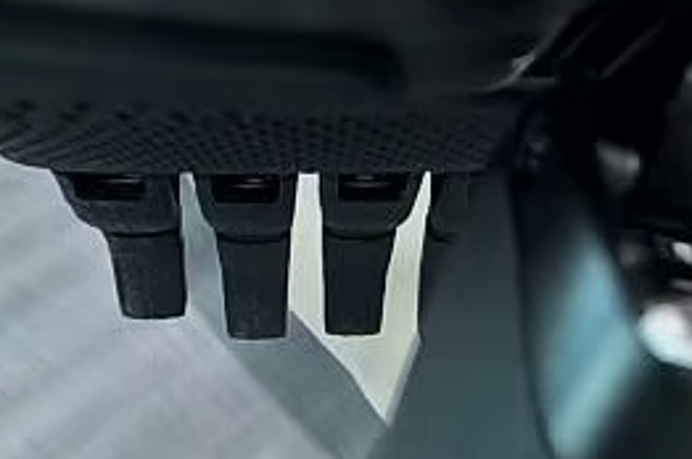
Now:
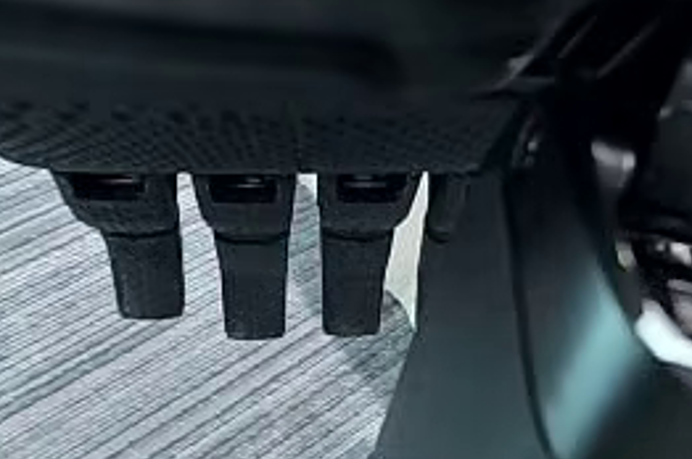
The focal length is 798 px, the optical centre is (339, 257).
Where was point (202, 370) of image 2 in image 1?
out of view
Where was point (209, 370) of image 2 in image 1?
out of view
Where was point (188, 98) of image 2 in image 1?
on the gripper
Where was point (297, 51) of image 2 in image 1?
on the gripper
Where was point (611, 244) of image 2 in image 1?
on the gripper
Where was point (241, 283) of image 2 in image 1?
on the gripper
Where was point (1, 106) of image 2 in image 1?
on the gripper
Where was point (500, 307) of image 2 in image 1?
on the gripper
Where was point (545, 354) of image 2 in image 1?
on the gripper
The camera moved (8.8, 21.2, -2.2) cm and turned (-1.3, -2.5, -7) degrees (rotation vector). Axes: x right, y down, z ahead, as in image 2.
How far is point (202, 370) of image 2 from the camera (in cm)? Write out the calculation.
Match in image 1: out of view, so can't triangulate
Depth ≈ 60.0 cm
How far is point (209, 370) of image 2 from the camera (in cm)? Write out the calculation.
Match in image 1: out of view, so can't triangulate
Depth ≈ 60.1 cm
